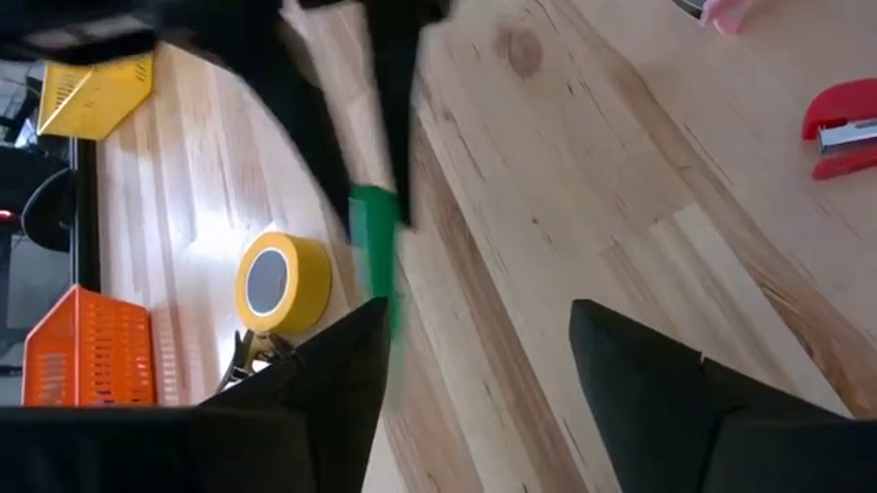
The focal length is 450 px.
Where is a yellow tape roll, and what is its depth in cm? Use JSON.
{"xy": [284, 271], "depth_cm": 25.9}
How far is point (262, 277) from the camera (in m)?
0.270
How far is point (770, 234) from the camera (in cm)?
15.2
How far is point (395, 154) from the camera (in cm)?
13.4
